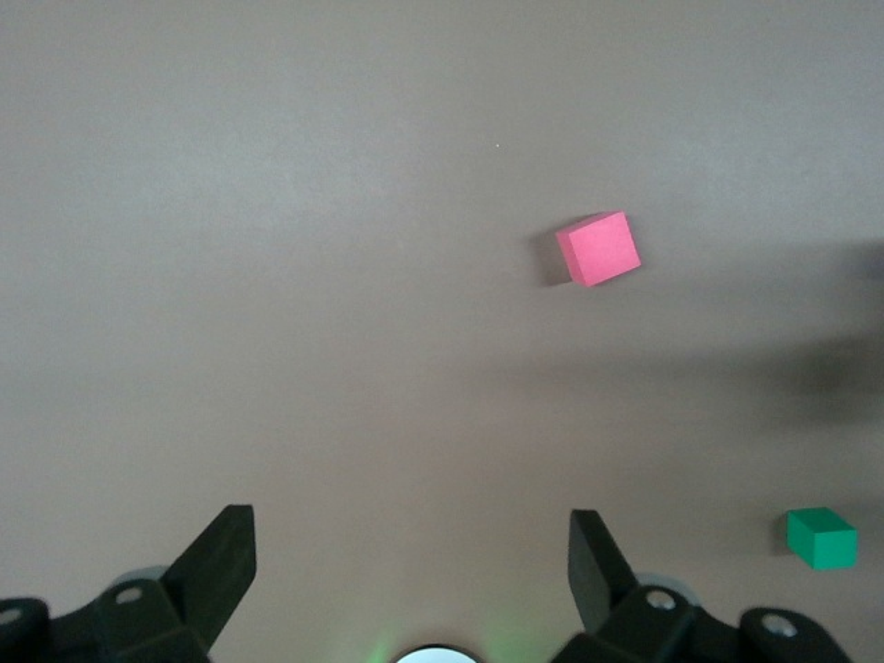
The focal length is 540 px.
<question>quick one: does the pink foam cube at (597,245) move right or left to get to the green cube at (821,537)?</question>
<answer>Right</answer>
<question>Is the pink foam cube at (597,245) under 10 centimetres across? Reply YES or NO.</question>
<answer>YES</answer>
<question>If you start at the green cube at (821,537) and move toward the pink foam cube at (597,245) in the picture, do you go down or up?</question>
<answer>Up</answer>
